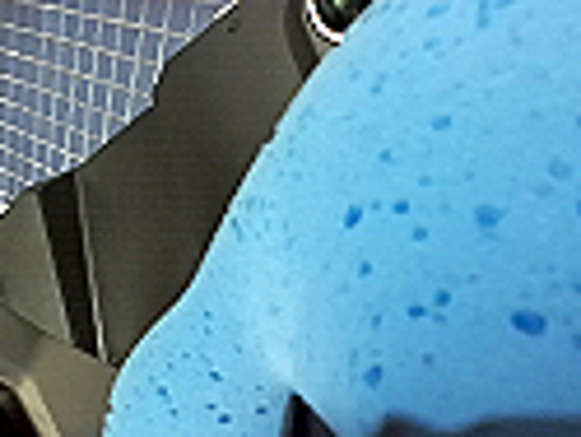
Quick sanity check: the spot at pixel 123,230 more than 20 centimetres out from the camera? Yes.
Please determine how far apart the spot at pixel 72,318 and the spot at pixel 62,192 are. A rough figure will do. Approximately 13 centimetres.
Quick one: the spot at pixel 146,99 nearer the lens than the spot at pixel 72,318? No.
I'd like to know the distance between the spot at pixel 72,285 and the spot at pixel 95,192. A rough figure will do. Approximately 10 centimetres.
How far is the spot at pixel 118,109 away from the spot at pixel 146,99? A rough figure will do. Approximately 7 centimetres.
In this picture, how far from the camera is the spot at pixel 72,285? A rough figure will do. Approximately 39 centimetres.
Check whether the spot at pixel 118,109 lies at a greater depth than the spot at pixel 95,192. Yes.
